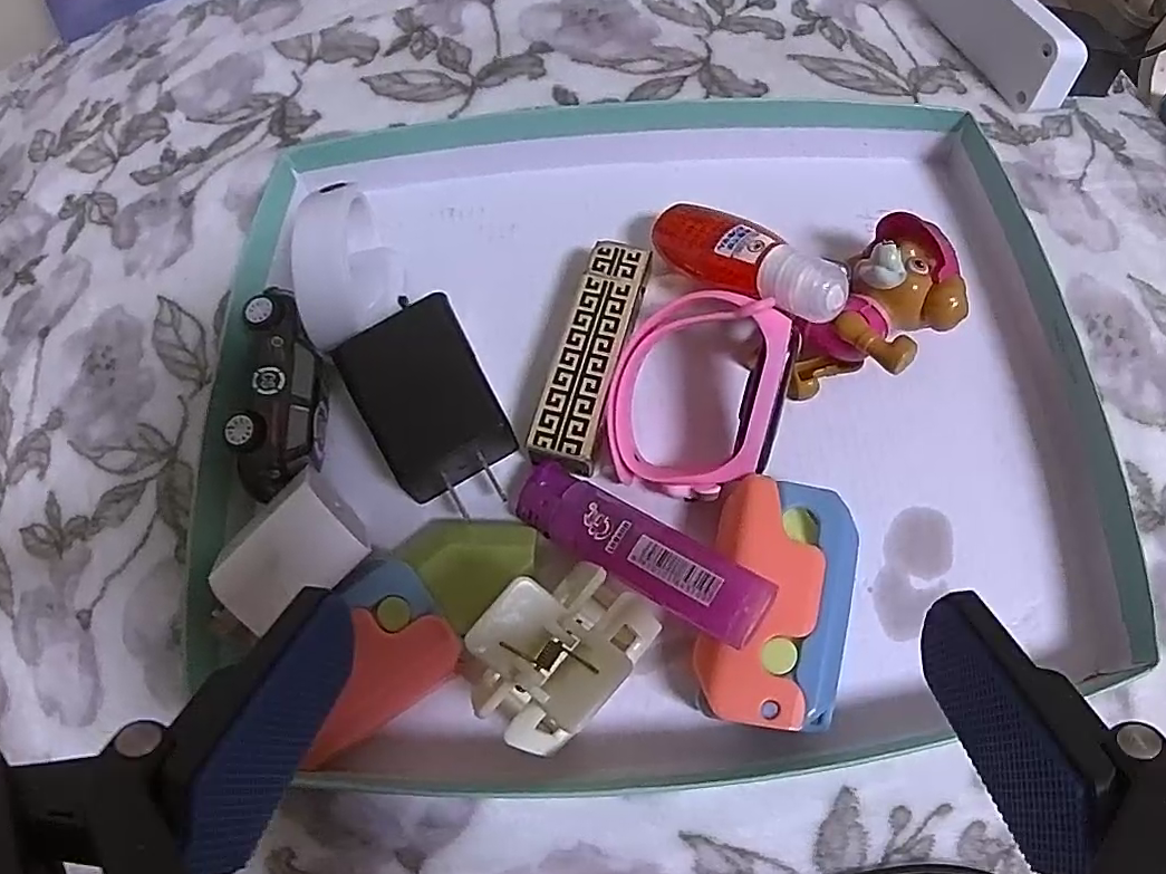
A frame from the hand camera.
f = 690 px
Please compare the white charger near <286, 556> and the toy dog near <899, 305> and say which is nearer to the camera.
the white charger
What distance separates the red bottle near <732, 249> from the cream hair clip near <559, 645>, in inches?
5.0 inches
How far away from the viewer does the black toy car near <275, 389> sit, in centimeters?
19.5 centimeters
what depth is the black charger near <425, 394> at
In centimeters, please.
19.6 centimeters
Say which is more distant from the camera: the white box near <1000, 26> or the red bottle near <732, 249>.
the white box
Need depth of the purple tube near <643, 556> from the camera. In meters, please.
0.178 meters
